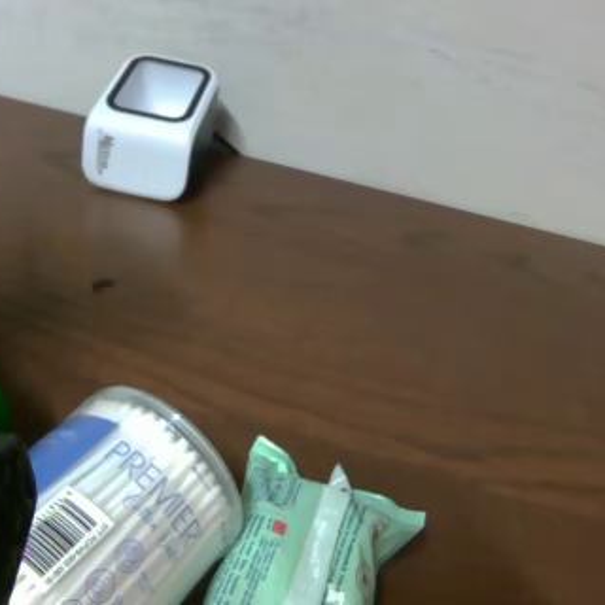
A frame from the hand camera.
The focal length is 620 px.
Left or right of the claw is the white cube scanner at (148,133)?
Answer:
left
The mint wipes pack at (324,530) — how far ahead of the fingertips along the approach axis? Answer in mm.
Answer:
103
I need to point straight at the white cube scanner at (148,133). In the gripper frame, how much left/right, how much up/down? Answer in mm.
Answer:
left 147, then down 38
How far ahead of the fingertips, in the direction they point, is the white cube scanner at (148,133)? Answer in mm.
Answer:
414
